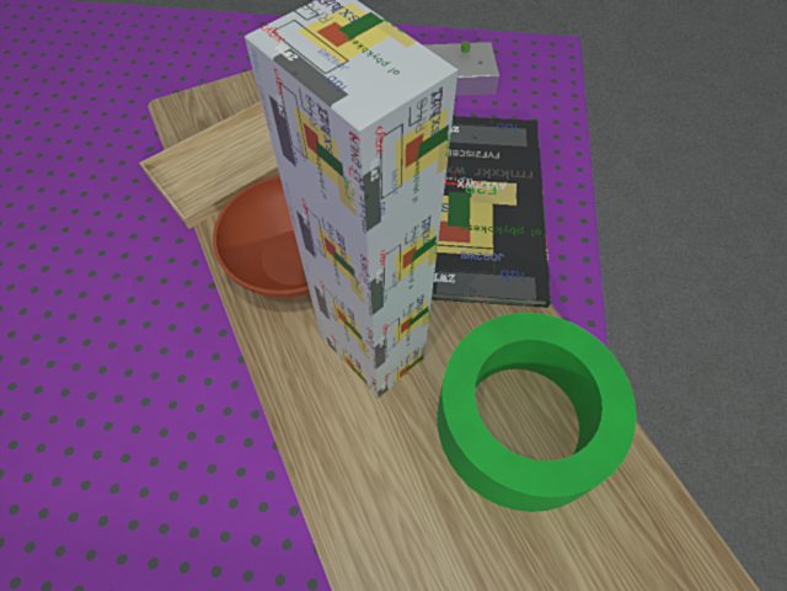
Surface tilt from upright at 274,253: 90°
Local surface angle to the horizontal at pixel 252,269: 41°
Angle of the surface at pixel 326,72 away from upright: 90°
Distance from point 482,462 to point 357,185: 0.187 m
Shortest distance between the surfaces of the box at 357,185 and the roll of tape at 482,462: 0.022 m
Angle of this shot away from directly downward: 30°
